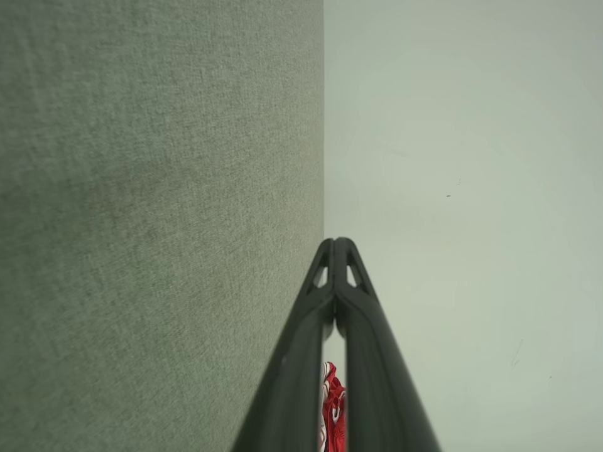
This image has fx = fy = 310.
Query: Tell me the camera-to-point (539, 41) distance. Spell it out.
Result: Thirty-one centimetres.
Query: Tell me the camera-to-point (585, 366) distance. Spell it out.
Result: Forty-one centimetres.
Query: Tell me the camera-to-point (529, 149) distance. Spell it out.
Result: Thirty-four centimetres.
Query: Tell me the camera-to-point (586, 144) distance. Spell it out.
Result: Thirty-one centimetres.
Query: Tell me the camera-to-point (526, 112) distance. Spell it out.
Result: Thirty-three centimetres.
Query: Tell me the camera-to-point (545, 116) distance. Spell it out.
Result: Thirty-two centimetres.
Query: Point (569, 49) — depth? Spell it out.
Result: Thirty centimetres.
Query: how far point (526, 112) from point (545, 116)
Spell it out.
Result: Two centimetres.
